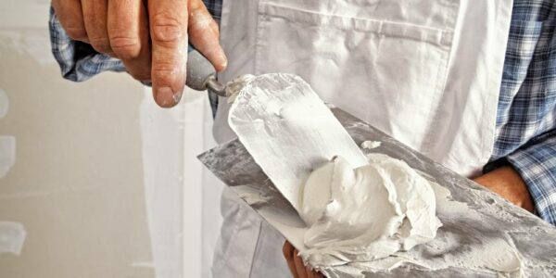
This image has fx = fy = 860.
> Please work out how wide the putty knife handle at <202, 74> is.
~1.2 inches
